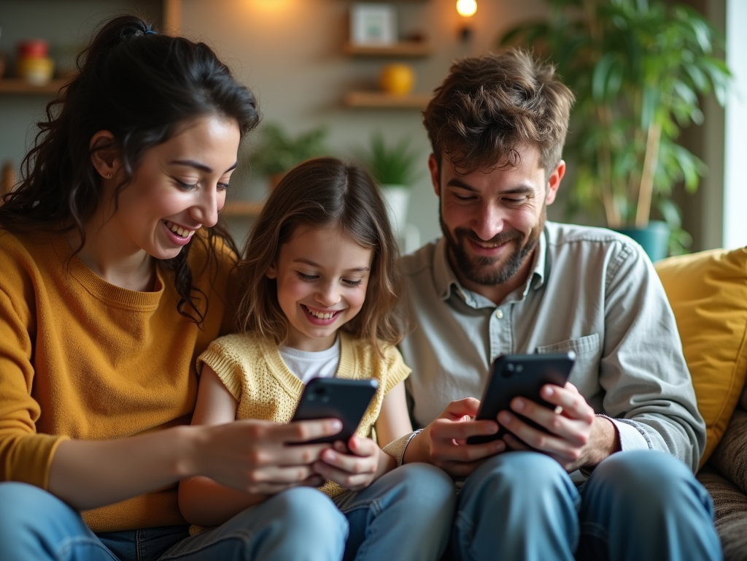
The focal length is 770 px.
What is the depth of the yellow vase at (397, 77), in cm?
419.1
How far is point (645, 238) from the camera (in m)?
2.961
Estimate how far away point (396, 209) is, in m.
4.039
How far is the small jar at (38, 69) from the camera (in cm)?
400.8
